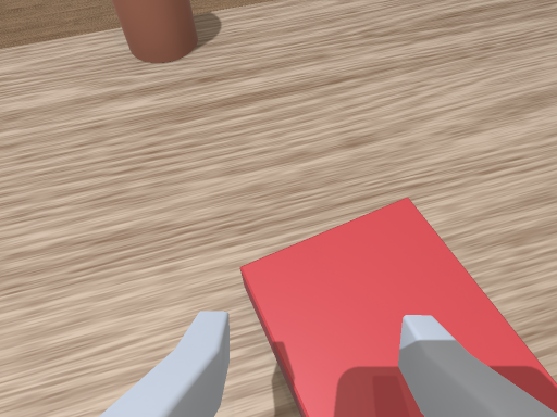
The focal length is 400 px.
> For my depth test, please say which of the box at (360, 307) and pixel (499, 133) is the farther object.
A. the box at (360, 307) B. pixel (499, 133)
B.
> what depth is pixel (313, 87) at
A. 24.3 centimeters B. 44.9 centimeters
A.
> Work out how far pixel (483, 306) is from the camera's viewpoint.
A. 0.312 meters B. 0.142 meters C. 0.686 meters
B.
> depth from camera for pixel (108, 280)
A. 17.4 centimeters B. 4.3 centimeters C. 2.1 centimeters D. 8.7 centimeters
A.
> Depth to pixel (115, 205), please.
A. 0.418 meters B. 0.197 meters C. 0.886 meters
B.
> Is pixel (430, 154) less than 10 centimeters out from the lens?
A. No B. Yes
A.
